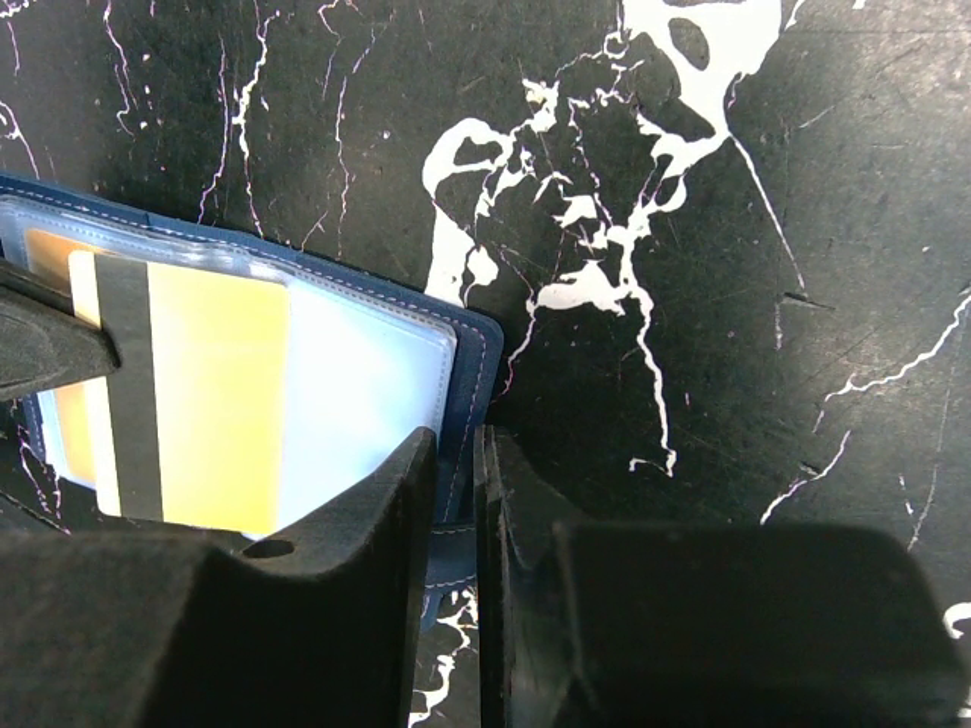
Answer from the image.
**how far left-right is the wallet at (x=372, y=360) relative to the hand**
0.8 inches to the left

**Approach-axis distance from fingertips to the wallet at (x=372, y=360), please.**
~0.5 inches

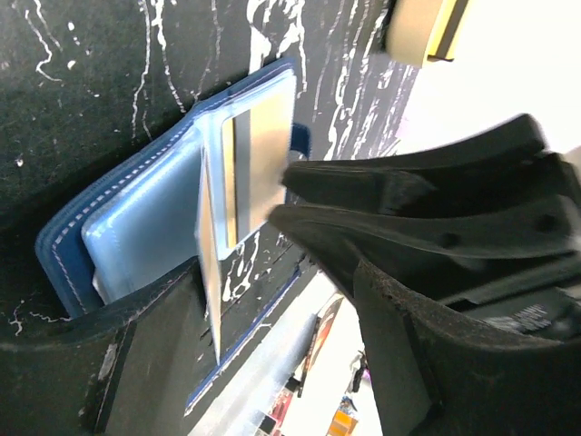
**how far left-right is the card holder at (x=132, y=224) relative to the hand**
1.8 inches to the left

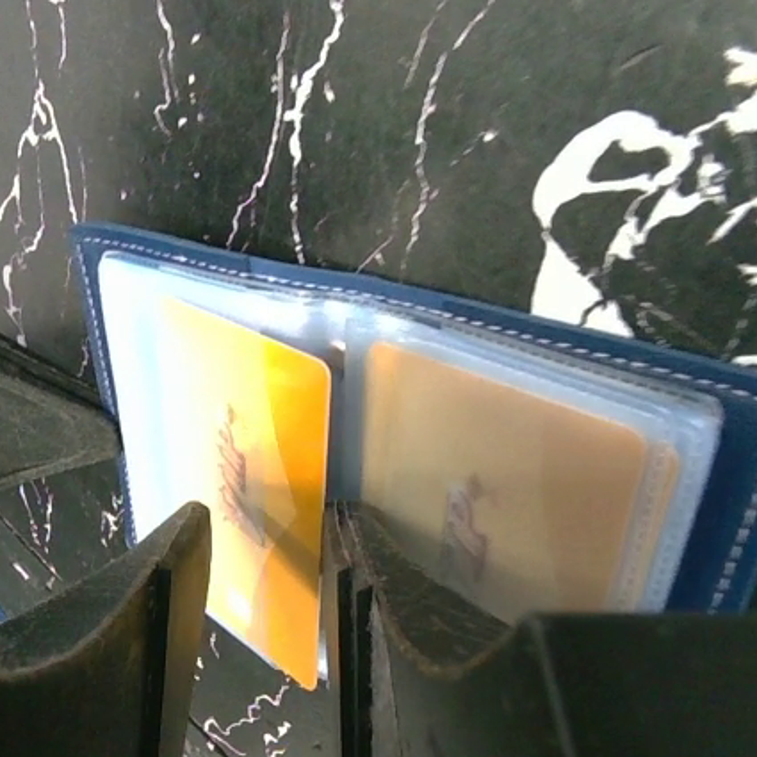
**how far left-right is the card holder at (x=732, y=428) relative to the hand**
2.7 inches to the right

